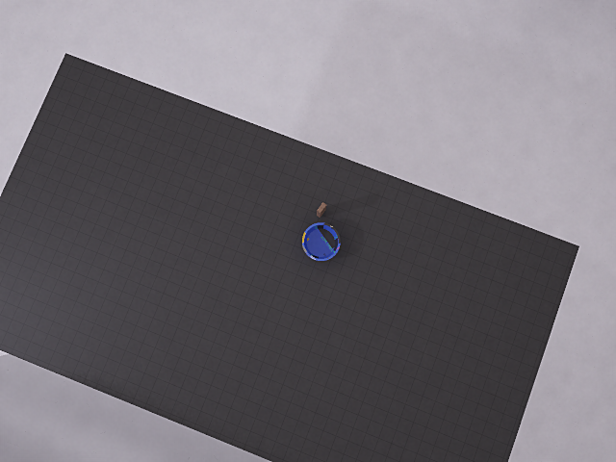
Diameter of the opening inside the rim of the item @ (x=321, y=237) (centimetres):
6.3
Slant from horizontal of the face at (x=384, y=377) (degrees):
0
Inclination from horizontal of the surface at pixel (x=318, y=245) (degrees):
0
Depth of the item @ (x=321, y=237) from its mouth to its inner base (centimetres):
2.6
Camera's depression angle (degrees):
84
